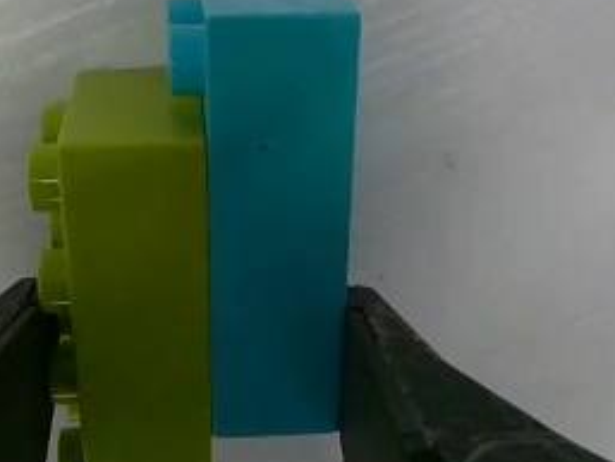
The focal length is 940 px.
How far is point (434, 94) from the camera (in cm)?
15.5
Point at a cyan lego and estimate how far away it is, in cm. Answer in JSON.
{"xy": [266, 34], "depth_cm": 11.6}
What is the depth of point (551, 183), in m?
0.164
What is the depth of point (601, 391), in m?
0.184
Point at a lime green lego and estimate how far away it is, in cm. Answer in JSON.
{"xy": [118, 161], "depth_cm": 12.1}
